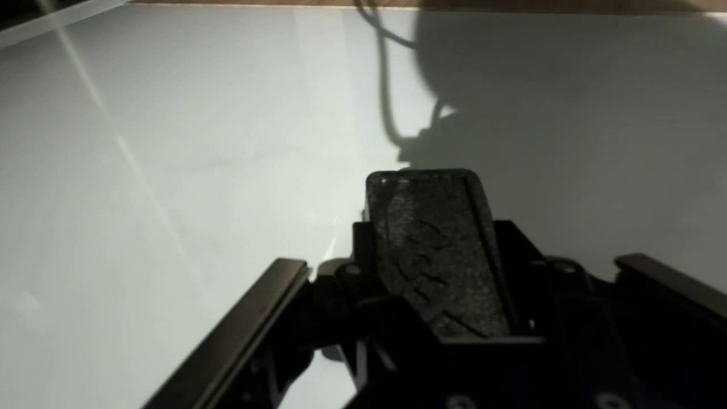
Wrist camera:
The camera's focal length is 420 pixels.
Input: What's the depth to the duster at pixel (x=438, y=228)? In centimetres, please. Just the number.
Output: 16.0
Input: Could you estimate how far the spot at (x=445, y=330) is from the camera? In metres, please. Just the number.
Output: 0.135
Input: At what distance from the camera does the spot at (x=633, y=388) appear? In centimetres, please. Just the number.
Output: 7.3
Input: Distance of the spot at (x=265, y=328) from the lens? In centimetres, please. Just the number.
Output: 9.7
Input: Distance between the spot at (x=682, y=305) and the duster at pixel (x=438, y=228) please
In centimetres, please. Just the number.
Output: 7.7
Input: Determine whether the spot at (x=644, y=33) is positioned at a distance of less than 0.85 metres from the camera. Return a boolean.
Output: true
